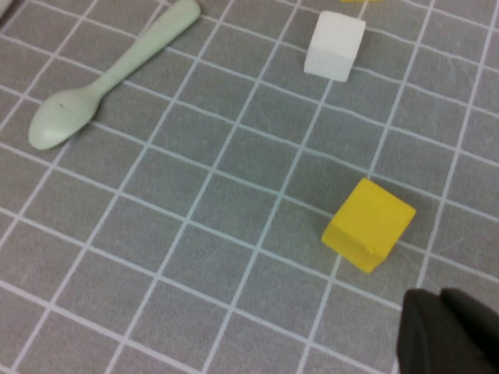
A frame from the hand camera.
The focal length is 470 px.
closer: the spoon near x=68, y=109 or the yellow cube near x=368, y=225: The yellow cube
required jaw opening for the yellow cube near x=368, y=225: 0.03 metres
